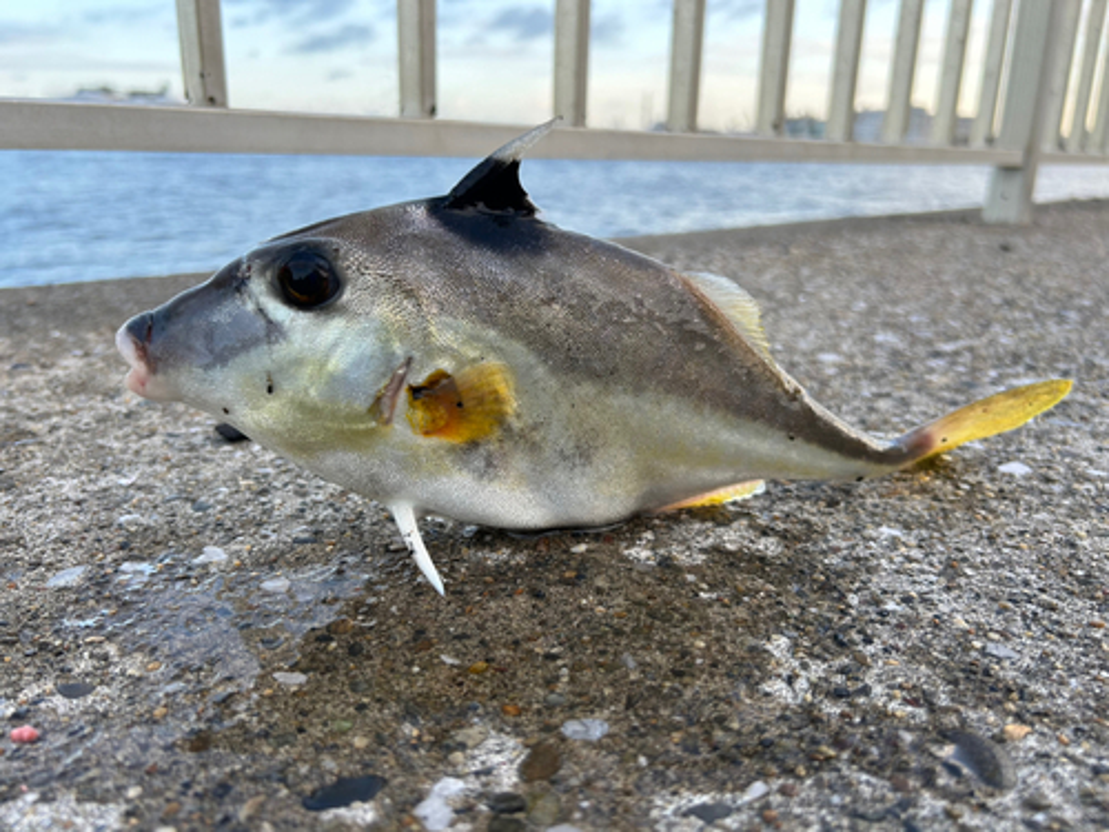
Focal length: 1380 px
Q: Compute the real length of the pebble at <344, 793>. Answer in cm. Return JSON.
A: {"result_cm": 1.0}
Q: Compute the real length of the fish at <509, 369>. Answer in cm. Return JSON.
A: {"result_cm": 13.3}
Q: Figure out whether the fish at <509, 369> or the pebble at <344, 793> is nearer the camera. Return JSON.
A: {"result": "pebble"}
